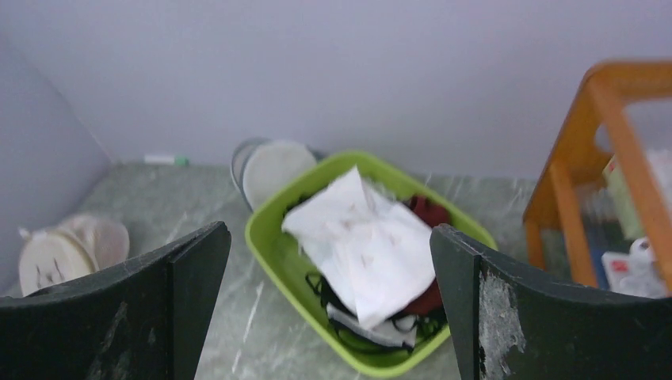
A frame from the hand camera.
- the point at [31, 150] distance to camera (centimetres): 70.3
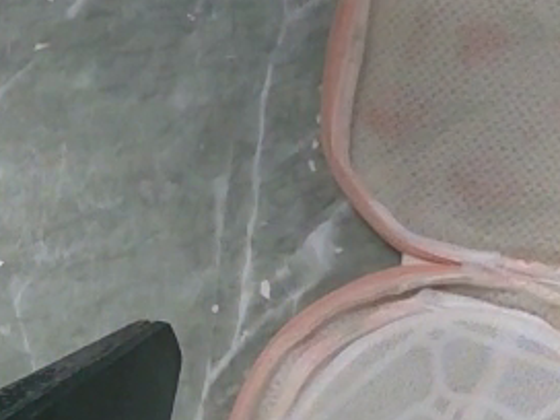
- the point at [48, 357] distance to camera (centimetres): 34.0
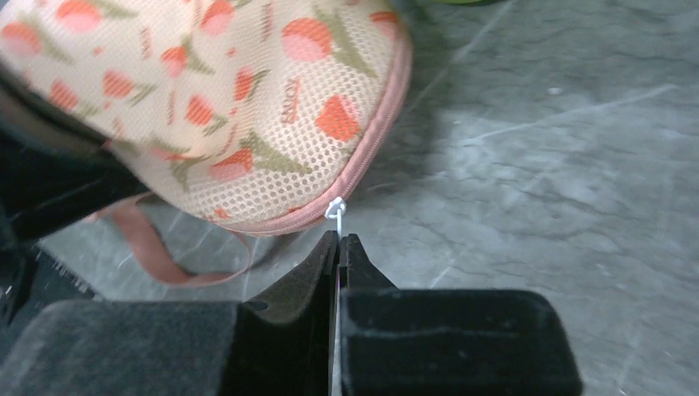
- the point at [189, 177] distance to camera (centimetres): 16.8
